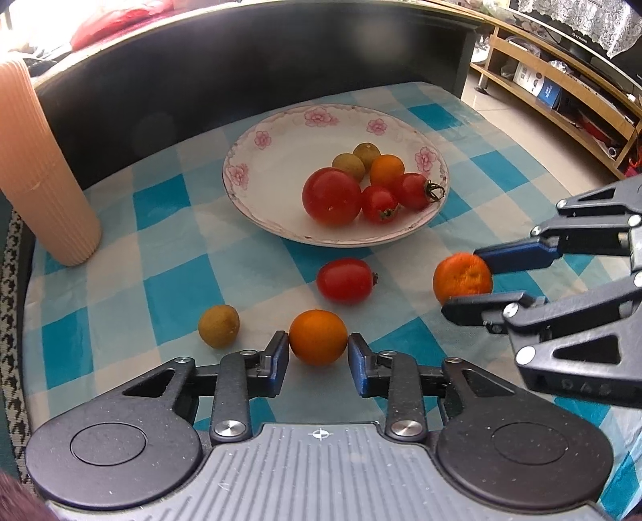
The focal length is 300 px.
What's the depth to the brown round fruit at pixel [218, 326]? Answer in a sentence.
The range from the camera to the brown round fruit at pixel [218, 326] is 16.6 centimetres.

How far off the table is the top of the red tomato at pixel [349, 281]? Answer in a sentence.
Measured up from the table, the highest point of the red tomato at pixel [349, 281] is at 2.4 centimetres.

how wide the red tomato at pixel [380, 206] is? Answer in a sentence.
The breadth of the red tomato at pixel [380, 206] is about 2.5 centimetres.

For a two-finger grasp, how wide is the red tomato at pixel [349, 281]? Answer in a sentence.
For the red tomato at pixel [349, 281], the width is 3.7 centimetres.

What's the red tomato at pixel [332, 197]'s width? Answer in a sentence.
To grasp the red tomato at pixel [332, 197], the gripper must open about 4.3 centimetres.

